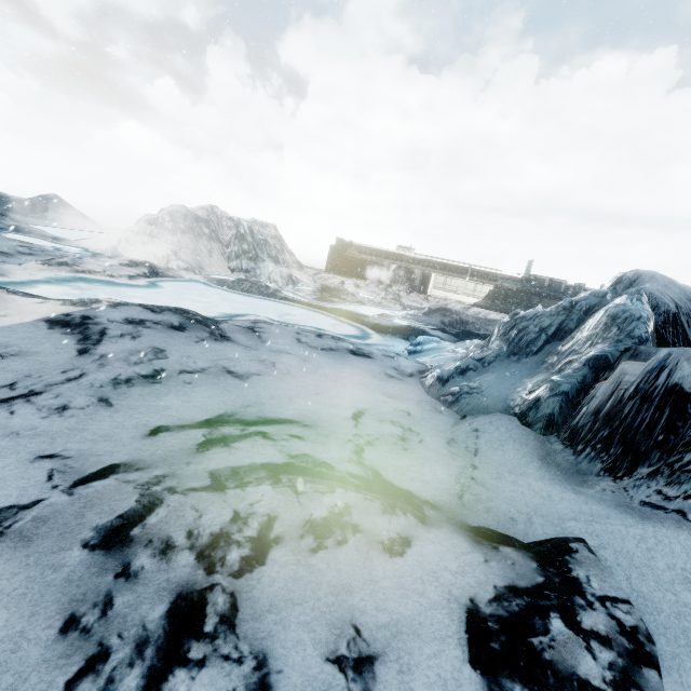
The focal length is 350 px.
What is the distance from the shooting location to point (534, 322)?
11.1 meters

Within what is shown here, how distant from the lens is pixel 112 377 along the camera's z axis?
297 inches

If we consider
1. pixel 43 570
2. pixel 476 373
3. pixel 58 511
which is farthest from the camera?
pixel 476 373

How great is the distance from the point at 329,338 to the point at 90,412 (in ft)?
31.1

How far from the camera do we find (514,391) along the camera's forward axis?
9289 millimetres

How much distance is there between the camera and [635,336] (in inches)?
305

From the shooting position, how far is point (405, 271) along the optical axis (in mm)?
51781

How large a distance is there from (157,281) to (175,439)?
62.8 ft

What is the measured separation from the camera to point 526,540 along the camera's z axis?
4840 millimetres

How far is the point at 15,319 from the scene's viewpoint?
31.1 ft

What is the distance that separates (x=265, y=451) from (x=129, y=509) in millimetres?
2033

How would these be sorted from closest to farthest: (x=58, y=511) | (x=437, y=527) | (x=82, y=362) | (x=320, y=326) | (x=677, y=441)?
(x=58, y=511)
(x=437, y=527)
(x=677, y=441)
(x=82, y=362)
(x=320, y=326)

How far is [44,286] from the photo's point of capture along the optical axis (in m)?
15.8

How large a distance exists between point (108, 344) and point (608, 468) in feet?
37.7

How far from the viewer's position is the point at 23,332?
8.95 metres

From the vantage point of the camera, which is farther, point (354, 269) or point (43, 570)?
point (354, 269)

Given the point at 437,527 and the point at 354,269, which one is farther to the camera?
the point at 354,269

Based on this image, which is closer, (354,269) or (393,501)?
(393,501)

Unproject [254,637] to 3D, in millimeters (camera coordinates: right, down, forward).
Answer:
(-791, 2533, 2996)

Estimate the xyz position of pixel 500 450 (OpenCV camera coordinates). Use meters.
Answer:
(3.40, 2.31, 7.59)

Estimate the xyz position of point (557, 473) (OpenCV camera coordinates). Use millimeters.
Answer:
(4126, 2488, 6719)

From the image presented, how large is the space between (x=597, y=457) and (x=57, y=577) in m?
8.08

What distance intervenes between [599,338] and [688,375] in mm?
3078
